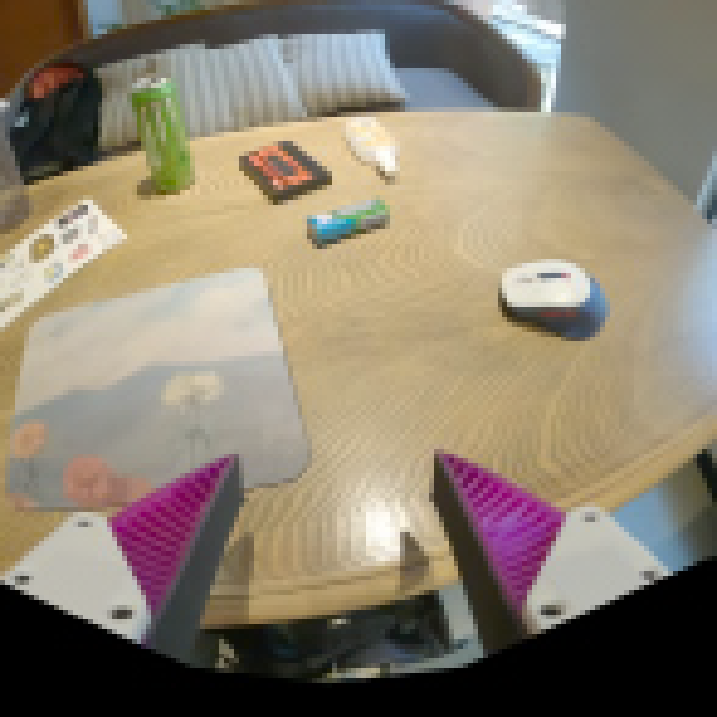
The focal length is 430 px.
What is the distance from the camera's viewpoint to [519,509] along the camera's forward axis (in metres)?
0.116

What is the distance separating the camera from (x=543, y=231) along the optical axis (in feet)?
1.436

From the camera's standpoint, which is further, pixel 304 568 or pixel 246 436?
pixel 246 436

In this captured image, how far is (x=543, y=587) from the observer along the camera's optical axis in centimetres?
7.7

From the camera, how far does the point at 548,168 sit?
0.526 m

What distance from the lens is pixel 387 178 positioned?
0.494 m

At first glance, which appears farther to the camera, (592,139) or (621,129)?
(621,129)

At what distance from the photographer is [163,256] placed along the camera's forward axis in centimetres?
41.0

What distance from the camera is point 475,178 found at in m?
0.499

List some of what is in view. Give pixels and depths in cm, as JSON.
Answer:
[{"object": "translucent mat", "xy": [153, 378], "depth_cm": 32.1}, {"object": "green bottle", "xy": [163, 129], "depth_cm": 40.7}, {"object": "printed sheet", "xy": [46, 260], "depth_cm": 40.9}, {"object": "sofa", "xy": [275, 21], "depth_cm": 110.2}, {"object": "mouse", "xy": [548, 290], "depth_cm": 34.3}, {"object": "dark red booklet", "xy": [285, 173], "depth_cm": 47.4}]

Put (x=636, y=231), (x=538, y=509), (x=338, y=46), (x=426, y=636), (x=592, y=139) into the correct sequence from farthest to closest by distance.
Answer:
1. (x=338, y=46)
2. (x=426, y=636)
3. (x=592, y=139)
4. (x=636, y=231)
5. (x=538, y=509)

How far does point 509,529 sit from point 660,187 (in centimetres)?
70.1

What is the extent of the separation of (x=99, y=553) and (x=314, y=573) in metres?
0.185

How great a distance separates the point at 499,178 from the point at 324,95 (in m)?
0.801

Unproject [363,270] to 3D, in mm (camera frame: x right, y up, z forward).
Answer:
(5, 82, 397)

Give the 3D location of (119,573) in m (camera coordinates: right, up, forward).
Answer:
(-0.053, -0.053, 0.078)

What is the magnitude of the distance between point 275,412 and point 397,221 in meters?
0.250

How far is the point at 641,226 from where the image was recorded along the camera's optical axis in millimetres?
455
